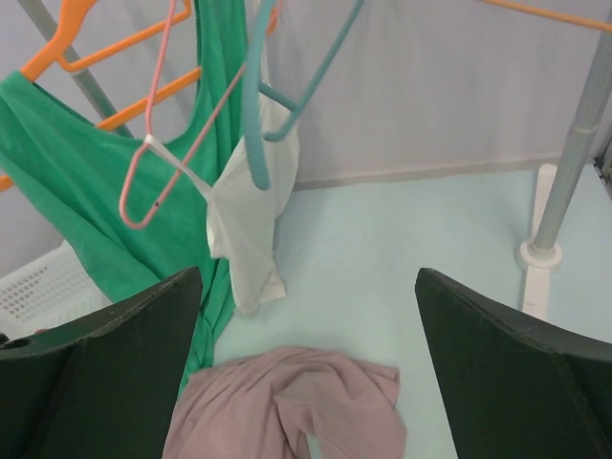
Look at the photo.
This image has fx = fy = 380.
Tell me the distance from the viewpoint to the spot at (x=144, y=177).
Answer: Around 44.4 centimeters.
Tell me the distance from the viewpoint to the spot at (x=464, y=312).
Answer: Around 10.3 centimeters.
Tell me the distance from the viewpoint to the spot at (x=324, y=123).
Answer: Around 68.2 centimeters.
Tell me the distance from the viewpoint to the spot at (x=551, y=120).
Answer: Around 63.3 centimeters.
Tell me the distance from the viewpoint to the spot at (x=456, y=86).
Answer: Around 60.2 centimeters.
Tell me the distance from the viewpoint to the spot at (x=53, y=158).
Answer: Around 36.3 centimeters.
